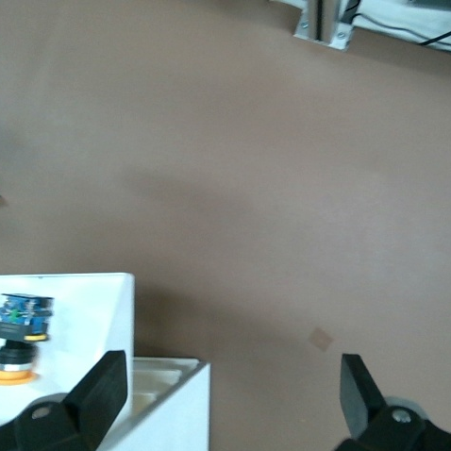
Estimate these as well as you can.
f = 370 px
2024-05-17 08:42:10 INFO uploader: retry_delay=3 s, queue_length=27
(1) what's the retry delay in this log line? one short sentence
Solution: the retry delay is 3 s.
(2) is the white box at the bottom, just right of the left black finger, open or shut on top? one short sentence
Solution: the white box is open on top.
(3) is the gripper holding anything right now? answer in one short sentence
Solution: no, the gripper isn't holding anything.
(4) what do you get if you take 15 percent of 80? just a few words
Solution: it's 12
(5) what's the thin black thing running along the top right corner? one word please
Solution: cable
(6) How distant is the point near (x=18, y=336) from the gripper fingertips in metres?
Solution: 0.266 m
